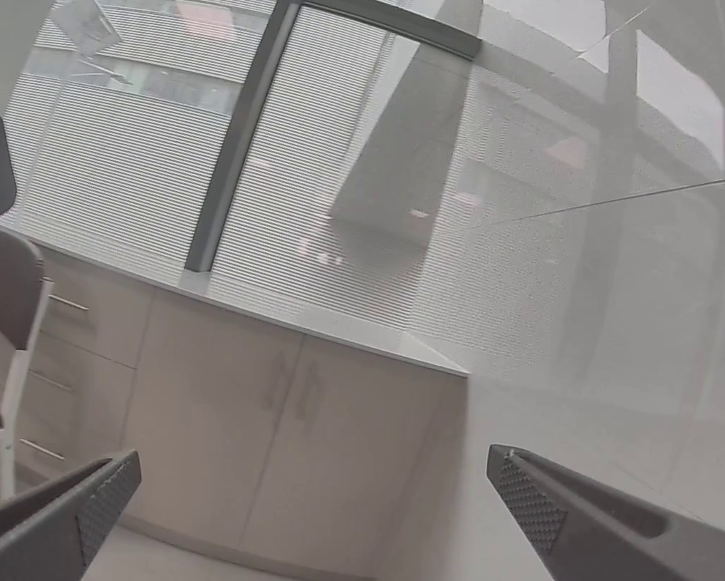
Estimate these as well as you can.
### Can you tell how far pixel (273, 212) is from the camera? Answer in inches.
I'd estimate 54.2 inches.

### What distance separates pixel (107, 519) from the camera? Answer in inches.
Roughly 2.6 inches.

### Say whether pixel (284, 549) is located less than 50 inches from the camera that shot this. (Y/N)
Y

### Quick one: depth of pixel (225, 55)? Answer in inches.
Estimated at 50.2 inches.

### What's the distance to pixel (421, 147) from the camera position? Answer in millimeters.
Maybe 1476 millimeters.

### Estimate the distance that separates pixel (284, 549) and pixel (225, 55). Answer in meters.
It comes to 1.773 meters.

